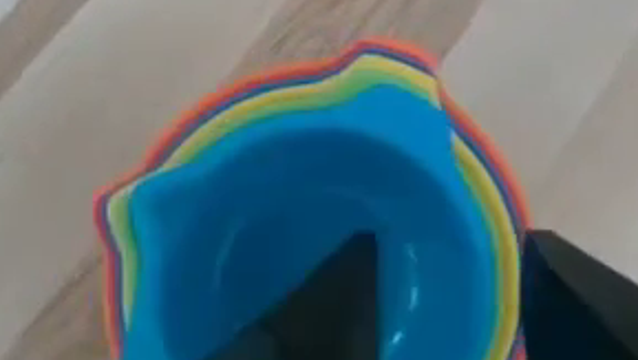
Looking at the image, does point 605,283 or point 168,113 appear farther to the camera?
point 168,113

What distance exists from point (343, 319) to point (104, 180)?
13.1 centimetres

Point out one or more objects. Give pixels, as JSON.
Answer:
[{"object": "stacked measuring cups", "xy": [277, 215]}]

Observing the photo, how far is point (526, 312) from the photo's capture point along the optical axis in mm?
97

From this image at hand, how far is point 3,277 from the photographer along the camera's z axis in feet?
0.610

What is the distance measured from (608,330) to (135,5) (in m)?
0.165

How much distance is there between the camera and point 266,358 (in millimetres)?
67

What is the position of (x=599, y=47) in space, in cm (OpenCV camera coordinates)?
(8.5, -4.0, 20.7)

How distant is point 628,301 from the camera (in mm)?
76

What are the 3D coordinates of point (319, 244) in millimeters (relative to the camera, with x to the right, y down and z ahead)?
(0, 11, 127)

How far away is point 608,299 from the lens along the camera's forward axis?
0.077 meters

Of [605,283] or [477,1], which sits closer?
[605,283]

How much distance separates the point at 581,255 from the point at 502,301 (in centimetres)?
3.3

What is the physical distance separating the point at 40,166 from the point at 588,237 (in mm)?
150

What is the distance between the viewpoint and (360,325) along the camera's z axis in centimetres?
7.8

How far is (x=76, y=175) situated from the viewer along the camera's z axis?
191 mm

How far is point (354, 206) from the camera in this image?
0.127 meters
